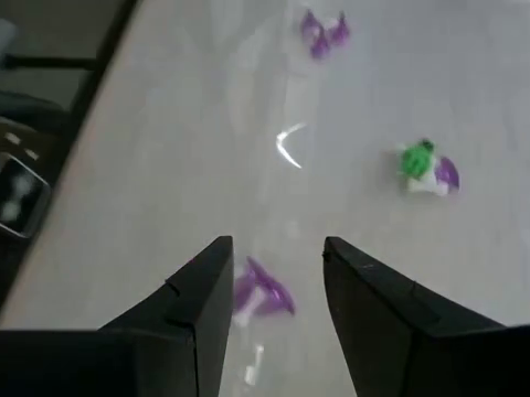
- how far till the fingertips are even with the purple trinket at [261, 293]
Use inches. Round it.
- About 3 inches.
